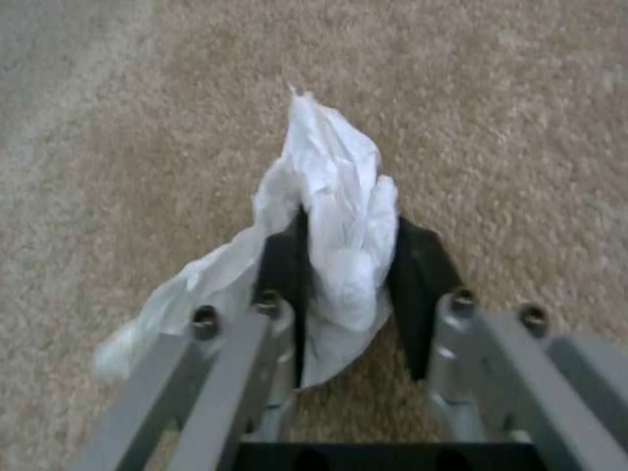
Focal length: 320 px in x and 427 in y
Estimate the distance from the camera to the crumpled white tissue @ column 340, row 215. (in centimeters) 11.0 cm
Estimate the distance from the camera to pixel column 456, row 153. (in centimeters) 13.4 cm
Estimate the distance from the camera to pixel column 215, row 190. (in centimeters) 14.7 cm
